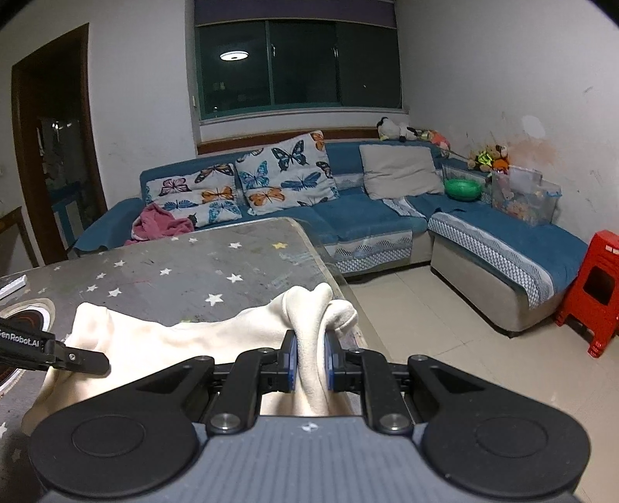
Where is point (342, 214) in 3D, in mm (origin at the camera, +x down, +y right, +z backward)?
(-306, 186, -1620)

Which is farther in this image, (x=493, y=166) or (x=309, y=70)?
(x=309, y=70)

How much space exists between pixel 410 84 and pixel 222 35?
191.3 centimetres

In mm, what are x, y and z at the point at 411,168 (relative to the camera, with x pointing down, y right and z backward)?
(-723, 737, -1907)

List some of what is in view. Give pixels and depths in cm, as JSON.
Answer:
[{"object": "floor", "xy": [418, 310], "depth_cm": 132.7}]

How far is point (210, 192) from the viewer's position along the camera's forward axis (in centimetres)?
167.1

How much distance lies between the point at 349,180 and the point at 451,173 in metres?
0.81

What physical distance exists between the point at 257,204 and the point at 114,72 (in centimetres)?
151.6

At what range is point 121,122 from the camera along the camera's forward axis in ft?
5.00

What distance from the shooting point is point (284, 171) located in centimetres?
175.8

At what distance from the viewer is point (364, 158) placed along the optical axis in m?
1.93

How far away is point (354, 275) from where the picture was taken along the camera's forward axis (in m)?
1.52

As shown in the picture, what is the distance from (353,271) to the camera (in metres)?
1.50

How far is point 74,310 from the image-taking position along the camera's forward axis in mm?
343

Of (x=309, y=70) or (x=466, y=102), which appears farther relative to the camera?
(x=309, y=70)

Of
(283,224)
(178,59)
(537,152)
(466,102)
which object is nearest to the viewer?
(283,224)

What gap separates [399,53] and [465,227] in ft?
7.76

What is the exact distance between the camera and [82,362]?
153 mm
